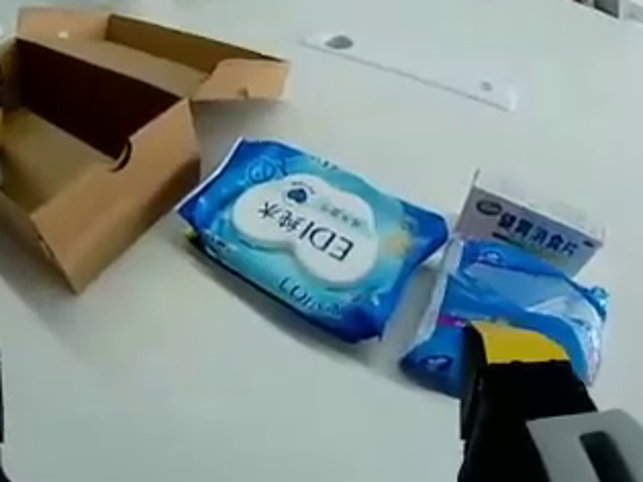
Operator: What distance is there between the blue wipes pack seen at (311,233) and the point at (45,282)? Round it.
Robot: Around 0.21m.
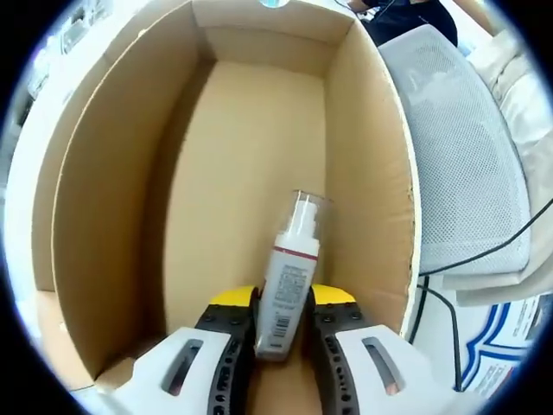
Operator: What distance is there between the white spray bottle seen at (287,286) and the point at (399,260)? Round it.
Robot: Around 0.06m.
